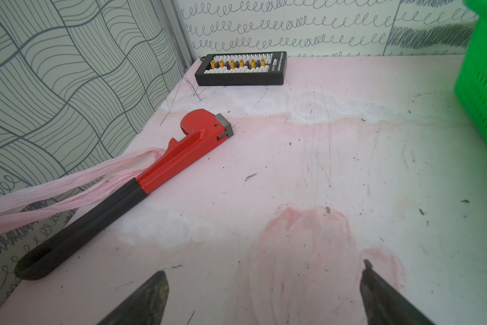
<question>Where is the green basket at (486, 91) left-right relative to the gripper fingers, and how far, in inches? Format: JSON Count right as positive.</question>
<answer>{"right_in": 8.5}</answer>
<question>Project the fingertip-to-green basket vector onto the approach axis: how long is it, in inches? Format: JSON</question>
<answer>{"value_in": 5.5}</answer>
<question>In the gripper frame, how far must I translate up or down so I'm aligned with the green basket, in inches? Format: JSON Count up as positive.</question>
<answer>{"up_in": 2.6}</answer>
